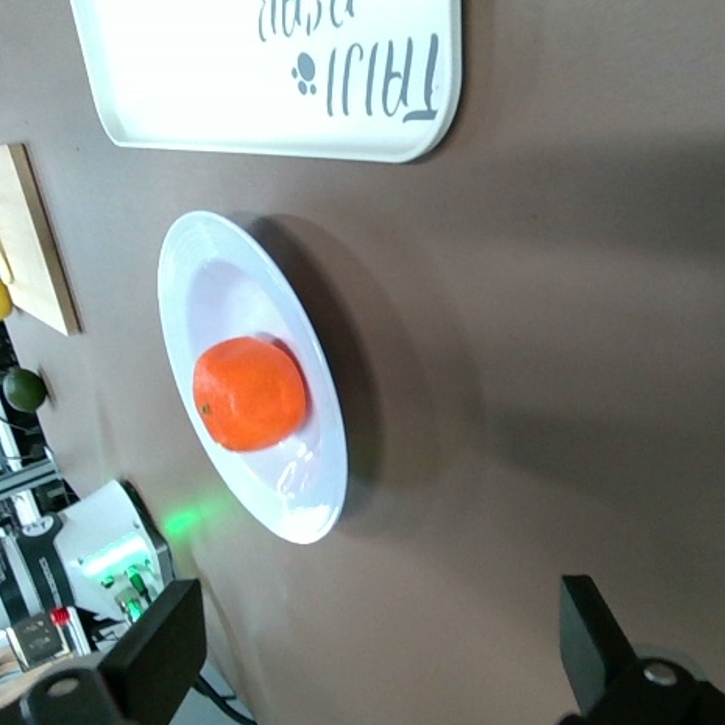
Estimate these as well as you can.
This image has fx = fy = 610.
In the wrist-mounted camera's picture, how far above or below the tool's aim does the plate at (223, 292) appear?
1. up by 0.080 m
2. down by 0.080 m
1
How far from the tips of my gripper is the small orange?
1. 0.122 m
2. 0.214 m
2
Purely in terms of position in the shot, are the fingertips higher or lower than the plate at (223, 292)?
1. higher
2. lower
2
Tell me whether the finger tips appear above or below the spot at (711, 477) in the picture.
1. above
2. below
2
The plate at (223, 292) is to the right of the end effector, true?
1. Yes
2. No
2
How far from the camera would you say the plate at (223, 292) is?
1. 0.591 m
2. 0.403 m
2
